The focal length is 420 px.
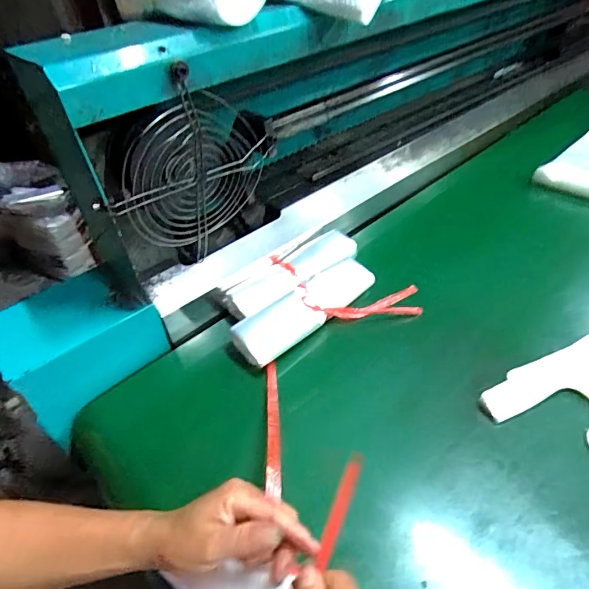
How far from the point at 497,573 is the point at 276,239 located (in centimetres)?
45.3

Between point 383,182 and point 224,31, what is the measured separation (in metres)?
0.383

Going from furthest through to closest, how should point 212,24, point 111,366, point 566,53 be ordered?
point 566,53 > point 111,366 > point 212,24

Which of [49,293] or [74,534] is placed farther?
[49,293]

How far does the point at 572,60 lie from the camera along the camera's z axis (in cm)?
97.4

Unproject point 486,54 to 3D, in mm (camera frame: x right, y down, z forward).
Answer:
(355, -444, 772)

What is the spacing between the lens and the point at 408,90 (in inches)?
25.35

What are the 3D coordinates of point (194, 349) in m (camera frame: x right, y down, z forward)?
(-0.138, 0.076, 0.577)

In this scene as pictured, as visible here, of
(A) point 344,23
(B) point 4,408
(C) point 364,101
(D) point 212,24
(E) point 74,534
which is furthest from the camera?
(B) point 4,408

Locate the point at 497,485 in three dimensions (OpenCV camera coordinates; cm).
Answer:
(18.9, 17.7, 38.8)

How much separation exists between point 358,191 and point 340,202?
0.040 metres

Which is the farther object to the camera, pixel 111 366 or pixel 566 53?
pixel 566 53

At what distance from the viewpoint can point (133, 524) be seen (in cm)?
33.3

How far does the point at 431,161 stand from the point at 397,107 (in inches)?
5.63

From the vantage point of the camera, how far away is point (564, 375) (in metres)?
0.455

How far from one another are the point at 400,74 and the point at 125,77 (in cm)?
43.0

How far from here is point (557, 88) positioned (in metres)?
0.962

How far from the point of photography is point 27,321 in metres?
0.492

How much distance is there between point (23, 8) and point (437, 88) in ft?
4.312

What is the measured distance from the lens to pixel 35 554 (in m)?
0.321

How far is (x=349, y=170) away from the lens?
0.691m

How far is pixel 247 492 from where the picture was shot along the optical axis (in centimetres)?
32.5

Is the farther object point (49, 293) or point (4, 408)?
point (4, 408)
